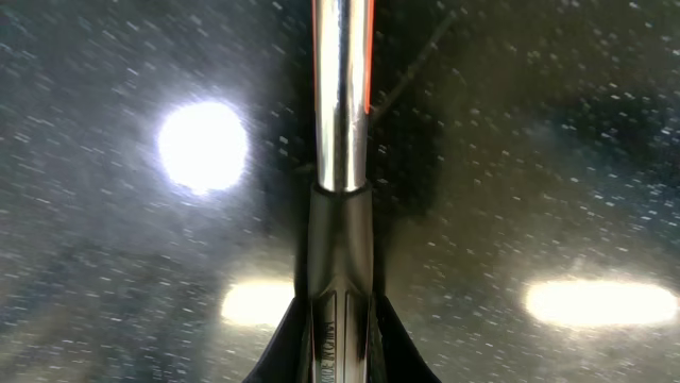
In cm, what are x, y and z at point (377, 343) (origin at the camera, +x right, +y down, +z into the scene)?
(0.8, 3.1, 7.2)

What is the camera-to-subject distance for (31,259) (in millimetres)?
93

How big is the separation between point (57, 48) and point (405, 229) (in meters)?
0.09

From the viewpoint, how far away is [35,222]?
0.288 ft

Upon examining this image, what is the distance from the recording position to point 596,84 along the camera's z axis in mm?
72

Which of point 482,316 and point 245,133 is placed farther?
point 482,316

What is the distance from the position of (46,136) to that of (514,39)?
0.337 ft

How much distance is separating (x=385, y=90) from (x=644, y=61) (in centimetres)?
5.3

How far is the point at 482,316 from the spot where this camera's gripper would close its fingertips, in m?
0.04

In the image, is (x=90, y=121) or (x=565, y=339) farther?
(x=565, y=339)

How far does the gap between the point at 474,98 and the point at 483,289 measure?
2.12 inches

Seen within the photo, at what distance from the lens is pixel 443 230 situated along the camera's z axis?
88 millimetres

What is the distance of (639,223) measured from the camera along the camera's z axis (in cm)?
8.7

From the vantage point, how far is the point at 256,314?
0.333 ft

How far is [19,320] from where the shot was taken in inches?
4.05

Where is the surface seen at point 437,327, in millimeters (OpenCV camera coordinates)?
(30, 40, 104)

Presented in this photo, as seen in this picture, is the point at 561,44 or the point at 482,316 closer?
the point at 561,44

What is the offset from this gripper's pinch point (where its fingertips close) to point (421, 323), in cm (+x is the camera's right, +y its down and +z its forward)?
(2.4, 0.8, 0.4)

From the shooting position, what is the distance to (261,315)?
10.2cm

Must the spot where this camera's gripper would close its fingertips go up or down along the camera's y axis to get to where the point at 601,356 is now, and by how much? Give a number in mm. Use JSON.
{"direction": "down", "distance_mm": 21}

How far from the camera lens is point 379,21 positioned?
0.07 m

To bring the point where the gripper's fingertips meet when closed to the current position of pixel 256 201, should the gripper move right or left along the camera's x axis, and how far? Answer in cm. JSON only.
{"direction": "left", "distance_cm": 2.0}

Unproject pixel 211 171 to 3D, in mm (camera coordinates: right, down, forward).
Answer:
(-30, -5, 81)

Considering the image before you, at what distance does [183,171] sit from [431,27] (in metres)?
0.06

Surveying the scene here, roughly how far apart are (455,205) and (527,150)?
2.0 cm
